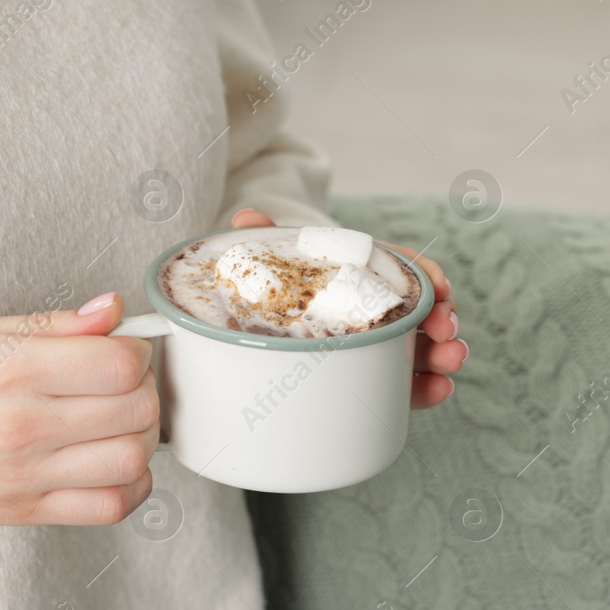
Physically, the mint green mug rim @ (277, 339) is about 9.2 centimeters in length.
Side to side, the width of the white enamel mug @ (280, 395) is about 9.0 centimeters.
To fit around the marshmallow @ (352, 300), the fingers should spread 3.0 centimeters.
